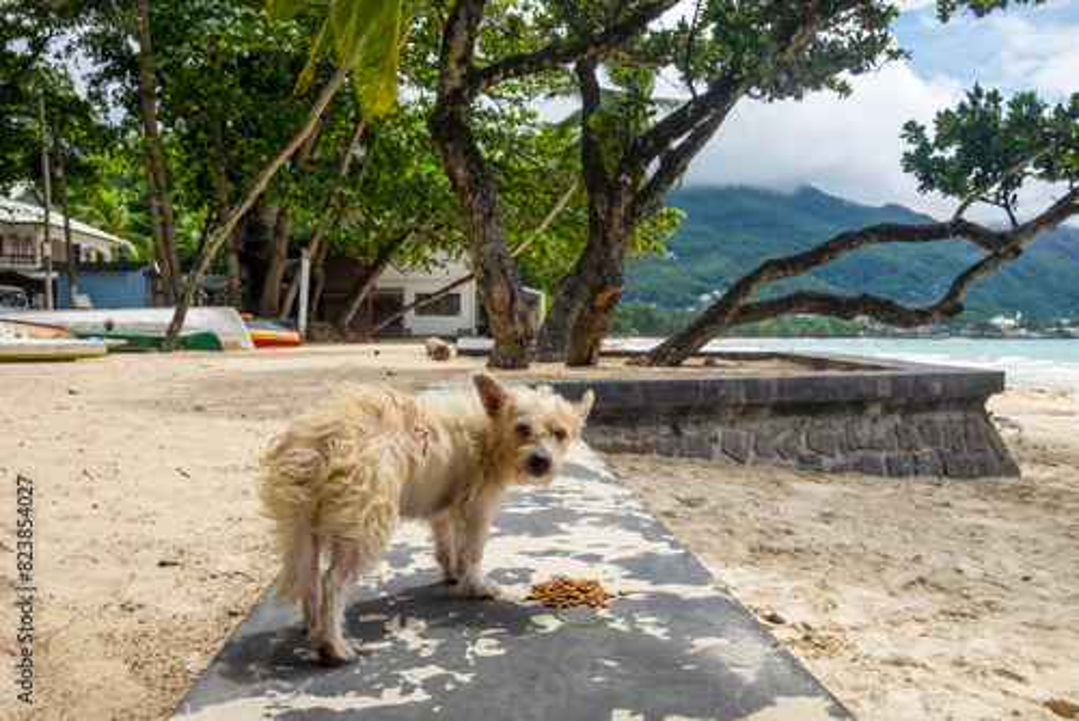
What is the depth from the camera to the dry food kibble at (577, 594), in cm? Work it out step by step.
Opposite edges: (528, 592), (627, 592)
Actual size parallel to the image plane ≈ 32.4 cm
Size in pixels = 627 - 528 = 99 px
Focal length ≈ 800 px
Depth = focal length * actual size / size in pixels = 800 * 32.4 / 99 = 261.8 cm
